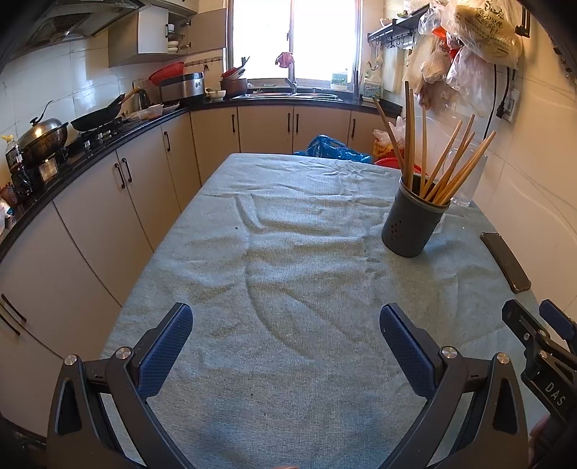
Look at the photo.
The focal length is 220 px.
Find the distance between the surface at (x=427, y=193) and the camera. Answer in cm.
28.0 cm.
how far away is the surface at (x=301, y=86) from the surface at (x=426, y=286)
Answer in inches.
75.2 in.
